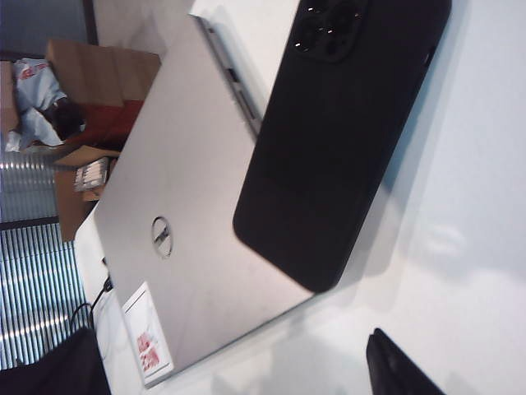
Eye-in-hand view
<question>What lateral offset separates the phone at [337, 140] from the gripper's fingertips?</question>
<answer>1.7 inches to the right.</answer>
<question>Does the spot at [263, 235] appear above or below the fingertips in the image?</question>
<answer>Above.</answer>
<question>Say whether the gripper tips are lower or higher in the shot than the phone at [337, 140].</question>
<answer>Lower.</answer>
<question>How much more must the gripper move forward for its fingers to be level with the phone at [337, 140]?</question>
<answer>4.9 inches.</answer>
